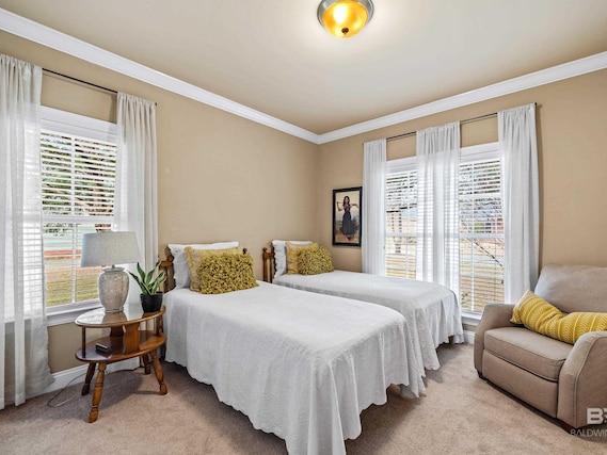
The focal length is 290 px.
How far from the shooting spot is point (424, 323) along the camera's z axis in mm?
2558

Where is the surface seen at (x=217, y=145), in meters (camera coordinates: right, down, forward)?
(-1.02, -0.98, 3.53)

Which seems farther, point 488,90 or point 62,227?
point 488,90

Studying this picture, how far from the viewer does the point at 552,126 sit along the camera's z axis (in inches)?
108

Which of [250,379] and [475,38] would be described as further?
[475,38]

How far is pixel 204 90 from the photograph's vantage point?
3.31 meters

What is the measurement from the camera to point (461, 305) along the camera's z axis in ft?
10.9

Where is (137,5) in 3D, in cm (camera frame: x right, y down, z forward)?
(-115, -154, 209)

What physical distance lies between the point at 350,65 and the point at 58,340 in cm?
347

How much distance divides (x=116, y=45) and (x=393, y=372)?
135 inches

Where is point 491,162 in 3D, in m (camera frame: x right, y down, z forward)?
(2.09, -0.72, 3.14)

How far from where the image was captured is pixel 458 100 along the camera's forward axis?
330 centimetres

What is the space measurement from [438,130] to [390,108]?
2.19 ft

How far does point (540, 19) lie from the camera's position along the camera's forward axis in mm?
2062

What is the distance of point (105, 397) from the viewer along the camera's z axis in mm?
2287

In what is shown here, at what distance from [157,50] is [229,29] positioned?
30.2 inches

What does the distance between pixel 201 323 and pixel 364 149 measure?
10.3 ft

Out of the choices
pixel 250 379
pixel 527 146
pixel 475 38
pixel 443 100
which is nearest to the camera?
pixel 250 379

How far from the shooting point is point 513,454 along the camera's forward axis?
5.30 feet

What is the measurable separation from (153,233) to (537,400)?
3.39 metres

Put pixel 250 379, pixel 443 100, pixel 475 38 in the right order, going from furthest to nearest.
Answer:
pixel 443 100 > pixel 475 38 > pixel 250 379

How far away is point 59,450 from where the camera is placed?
176 centimetres
